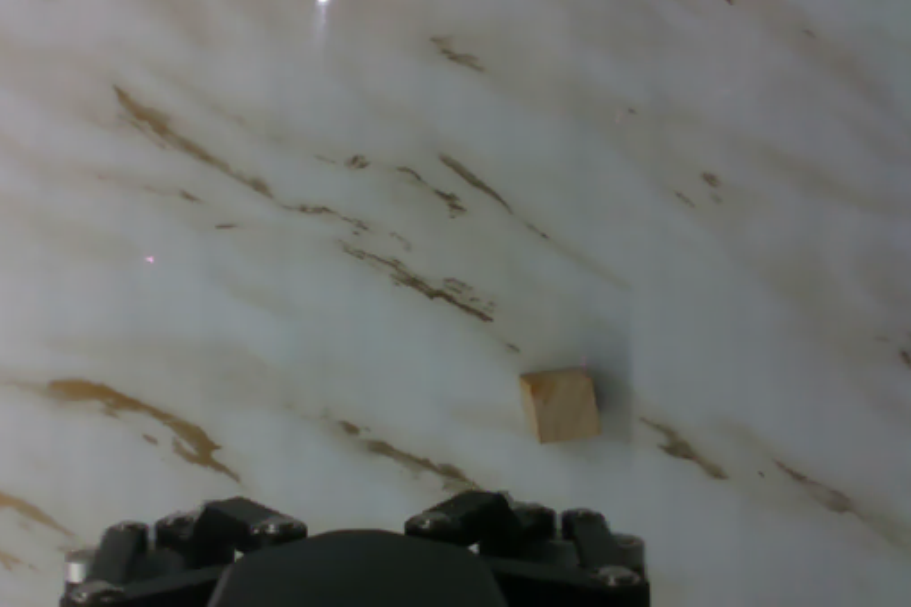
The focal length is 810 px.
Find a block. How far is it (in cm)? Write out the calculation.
Location: (562, 407)
Opposite edges: (554, 370), (566, 441)
Apparent span = √((566 - 554)² + (441 - 370)²) = 72 px
Actual span ≈ 3.5 cm
Depth = focal length × actual span / apparent span = 810 × 3.5 / 72 = 39.4 cm
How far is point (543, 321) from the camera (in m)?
0.423
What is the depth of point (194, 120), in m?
0.416
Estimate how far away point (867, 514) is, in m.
0.430
